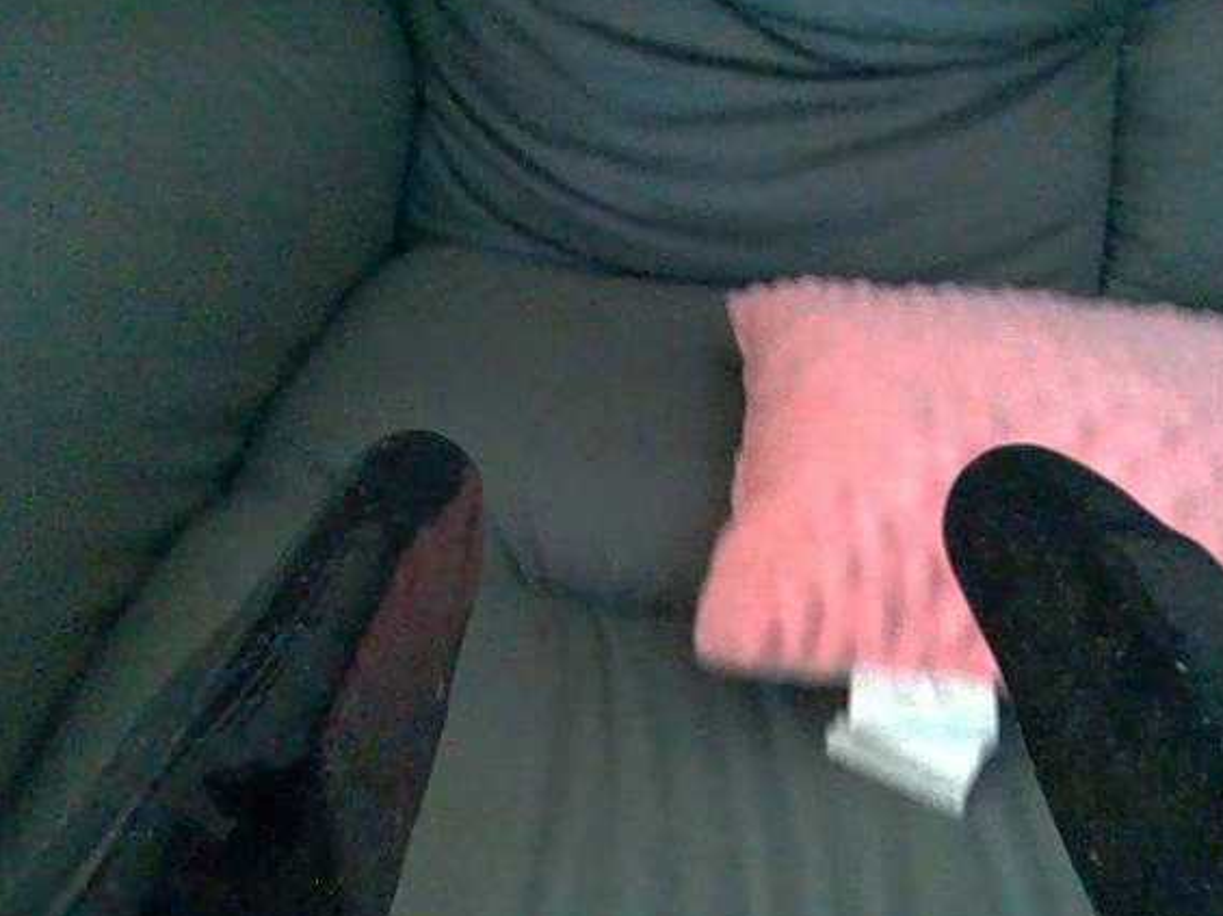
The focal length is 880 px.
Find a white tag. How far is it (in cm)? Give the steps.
Location: (910, 730)
Edge pixels: (891, 786), (936, 680)
Span in the image = sqrt((936 - 891)**2 + (786 - 680)**2) = 115 px
True span ~ 4.0 cm
Distance from the camera = focal length * true span / span in the image = 880 * 4.0 / 115 = 30.6 cm
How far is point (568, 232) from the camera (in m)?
0.557
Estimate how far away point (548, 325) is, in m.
0.502
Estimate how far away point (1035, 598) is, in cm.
8.4
